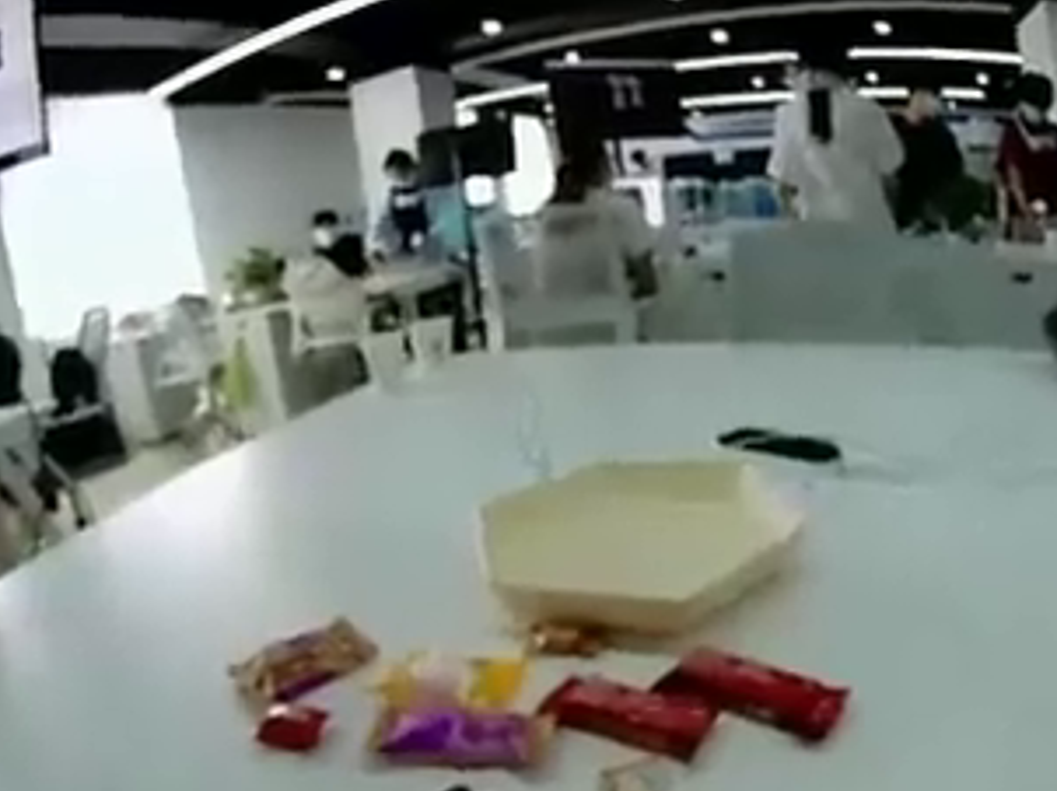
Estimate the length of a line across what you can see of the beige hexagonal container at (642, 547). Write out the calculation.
Actual size ≈ 20.0 cm
Edge pixels: (484, 546), (789, 546)
Size in the image = 789 − 484 = 305 px
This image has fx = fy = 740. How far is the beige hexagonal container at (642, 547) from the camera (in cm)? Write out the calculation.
Depth = focal length × actual size ÷ size in the image = 740 × 20.0 ÷ 305 = 48.5 cm
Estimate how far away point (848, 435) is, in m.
0.673
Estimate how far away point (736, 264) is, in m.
1.158
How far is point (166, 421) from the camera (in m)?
4.316
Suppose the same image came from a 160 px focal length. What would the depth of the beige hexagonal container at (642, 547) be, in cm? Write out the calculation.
Depth = focal length × actual size ÷ size in the image = 160 × 20.0 ÷ 305 = 10.5 cm
